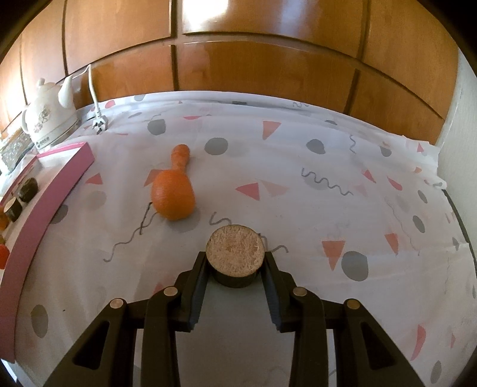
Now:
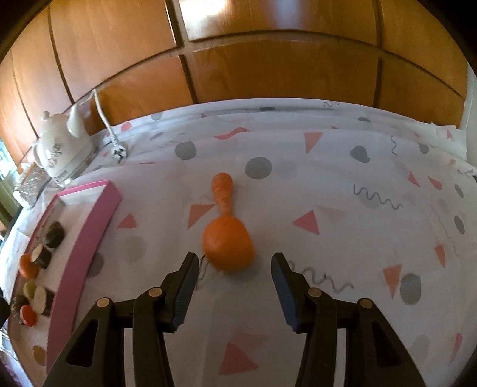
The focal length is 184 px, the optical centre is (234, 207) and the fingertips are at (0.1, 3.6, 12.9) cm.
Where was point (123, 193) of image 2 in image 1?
[96, 156]
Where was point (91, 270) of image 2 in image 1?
[55, 218]
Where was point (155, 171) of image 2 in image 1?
[127, 141]
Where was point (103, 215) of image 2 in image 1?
[74, 172]
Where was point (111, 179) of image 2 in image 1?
[87, 142]
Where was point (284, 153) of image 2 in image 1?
[242, 137]
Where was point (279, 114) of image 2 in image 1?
[248, 107]
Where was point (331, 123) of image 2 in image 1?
[296, 120]
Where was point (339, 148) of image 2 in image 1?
[296, 139]
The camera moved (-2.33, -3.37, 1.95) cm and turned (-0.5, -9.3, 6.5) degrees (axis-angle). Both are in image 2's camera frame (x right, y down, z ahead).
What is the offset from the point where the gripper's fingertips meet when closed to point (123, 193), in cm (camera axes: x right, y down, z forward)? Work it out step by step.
In image 1: (96, 156)
Lens distortion: too large to triangulate
Depth ≈ 21.1 cm
Right of the camera ≈ -14.7 cm
Down from the camera ≈ -1.9 cm
From the fingertips = (right, down, depth) - fingertips = (-14.7, -1.9, 21.1) - (0.1, 3.6, 12.9) = (-14.8, -5.5, 8.2) cm
Is that point where the fingertips would close? no
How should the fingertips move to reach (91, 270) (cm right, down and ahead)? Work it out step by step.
In image 1: (55, 218)
Lens distortion: too large to triangulate
Depth ≈ 14.2 cm
Right of the camera ≈ -15.1 cm
Down from the camera ≈ 6.6 cm
From the fingertips = (right, down, depth) - fingertips = (-15.1, 6.6, 14.2) - (0.1, 3.6, 12.9) = (-15.2, 3.0, 1.3) cm
Is that point where the fingertips would close? no
